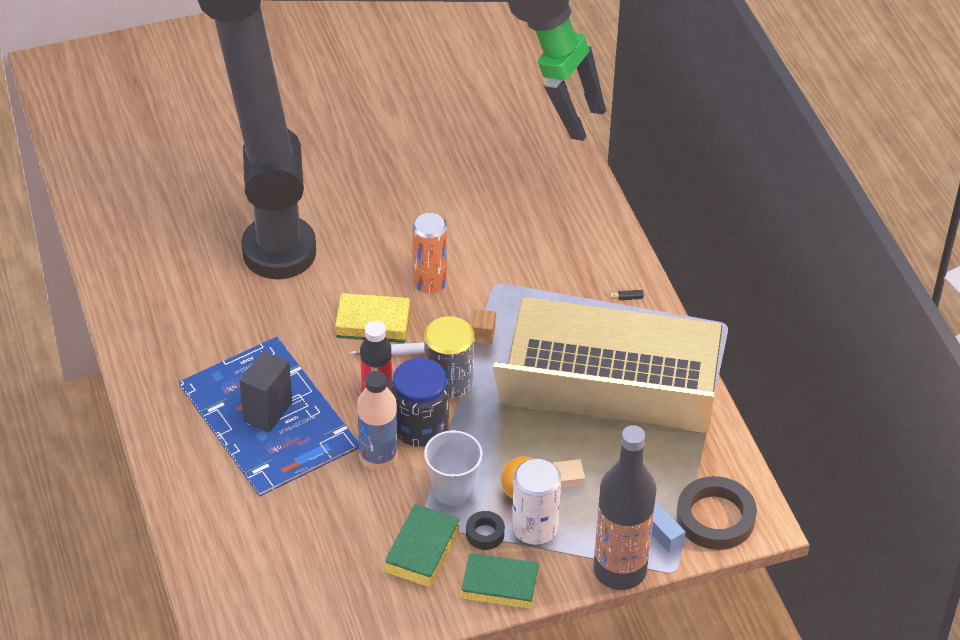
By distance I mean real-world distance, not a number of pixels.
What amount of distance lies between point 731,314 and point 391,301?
0.86m

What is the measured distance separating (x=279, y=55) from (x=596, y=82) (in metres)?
0.71

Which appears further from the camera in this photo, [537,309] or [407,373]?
[537,309]

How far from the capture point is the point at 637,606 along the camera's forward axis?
4.25 m

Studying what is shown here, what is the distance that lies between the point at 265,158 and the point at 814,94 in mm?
2073

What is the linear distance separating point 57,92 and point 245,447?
0.85 metres

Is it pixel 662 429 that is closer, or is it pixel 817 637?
pixel 662 429

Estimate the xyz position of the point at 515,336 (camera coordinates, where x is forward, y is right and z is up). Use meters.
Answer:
(3.506, 0.054, -0.025)

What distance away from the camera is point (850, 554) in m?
3.86

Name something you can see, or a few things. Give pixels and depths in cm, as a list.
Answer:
- sponge (500, 580): 319.2 cm
- block (667, 530): 324.2 cm

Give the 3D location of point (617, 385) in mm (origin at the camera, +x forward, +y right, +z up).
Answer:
(3230, 194, -92)

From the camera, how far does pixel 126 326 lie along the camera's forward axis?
3528 mm

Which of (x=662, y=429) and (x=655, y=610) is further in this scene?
(x=655, y=610)

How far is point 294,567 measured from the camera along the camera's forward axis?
3232mm

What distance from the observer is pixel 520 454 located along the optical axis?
3.37 meters

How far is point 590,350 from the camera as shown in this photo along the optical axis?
3.49 meters

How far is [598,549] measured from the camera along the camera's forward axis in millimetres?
3177

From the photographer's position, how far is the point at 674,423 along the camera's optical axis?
3.38m
